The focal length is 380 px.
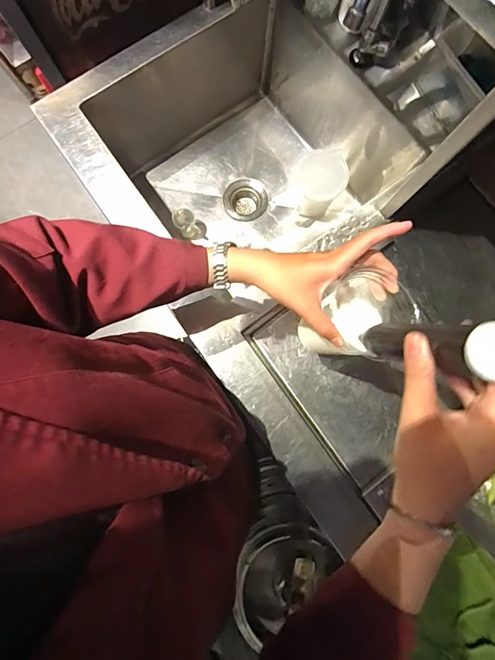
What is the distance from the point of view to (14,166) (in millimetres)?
1522

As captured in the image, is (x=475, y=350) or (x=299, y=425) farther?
(x=299, y=425)

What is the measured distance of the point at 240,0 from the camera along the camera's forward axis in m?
0.632

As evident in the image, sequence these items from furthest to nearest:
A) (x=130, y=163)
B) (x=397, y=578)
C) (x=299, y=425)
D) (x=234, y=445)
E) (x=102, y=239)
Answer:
(x=130, y=163) → (x=299, y=425) → (x=234, y=445) → (x=102, y=239) → (x=397, y=578)

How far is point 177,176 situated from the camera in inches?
37.14

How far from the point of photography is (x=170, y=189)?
939 mm

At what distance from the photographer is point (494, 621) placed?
1.921 feet

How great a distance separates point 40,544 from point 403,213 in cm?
64.6

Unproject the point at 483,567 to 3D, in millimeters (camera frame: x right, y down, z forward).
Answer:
(317, 310, 585)

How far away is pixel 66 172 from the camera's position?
152.9 centimetres

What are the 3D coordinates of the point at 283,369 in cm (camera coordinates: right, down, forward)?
(5.5, 5.4, 63.9)

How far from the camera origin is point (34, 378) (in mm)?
221

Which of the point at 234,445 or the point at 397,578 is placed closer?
the point at 397,578

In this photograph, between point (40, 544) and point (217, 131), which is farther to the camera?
point (217, 131)

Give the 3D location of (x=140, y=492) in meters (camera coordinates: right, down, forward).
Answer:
(-0.065, 0.093, 0.245)

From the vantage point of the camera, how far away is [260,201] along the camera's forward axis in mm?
942

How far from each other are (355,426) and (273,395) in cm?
13.7

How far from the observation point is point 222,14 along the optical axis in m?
0.645

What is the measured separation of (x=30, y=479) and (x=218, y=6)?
2.697 feet

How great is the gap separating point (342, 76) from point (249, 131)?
0.977 ft

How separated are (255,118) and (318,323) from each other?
2.669ft

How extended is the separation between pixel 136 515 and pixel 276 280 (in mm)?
222

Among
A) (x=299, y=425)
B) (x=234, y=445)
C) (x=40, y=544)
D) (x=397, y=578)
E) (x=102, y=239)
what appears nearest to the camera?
(x=40, y=544)
